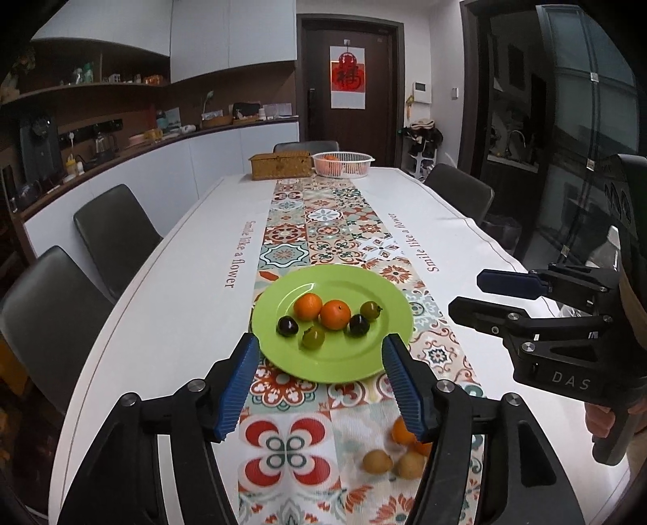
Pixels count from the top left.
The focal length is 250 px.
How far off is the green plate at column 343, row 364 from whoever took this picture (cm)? About 27.5 cm.
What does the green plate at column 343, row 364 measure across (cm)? That'd be about 21.5 cm.
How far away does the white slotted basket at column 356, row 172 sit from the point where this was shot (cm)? It's 95.2 cm away.
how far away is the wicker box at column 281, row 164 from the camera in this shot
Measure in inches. The wicker box at column 281, row 164 sits about 37.2 in away.
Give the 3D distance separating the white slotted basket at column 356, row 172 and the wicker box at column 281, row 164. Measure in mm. Around 308 mm, point to point.
